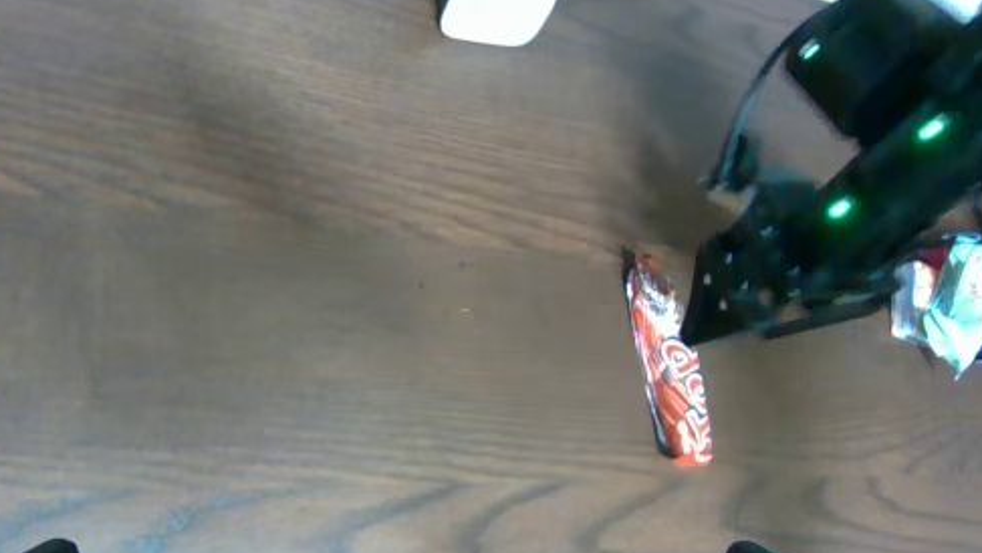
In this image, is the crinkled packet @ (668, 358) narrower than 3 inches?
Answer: Yep.
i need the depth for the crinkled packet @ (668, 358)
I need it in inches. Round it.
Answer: 20 inches.
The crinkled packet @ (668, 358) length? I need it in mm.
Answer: 178 millimetres.
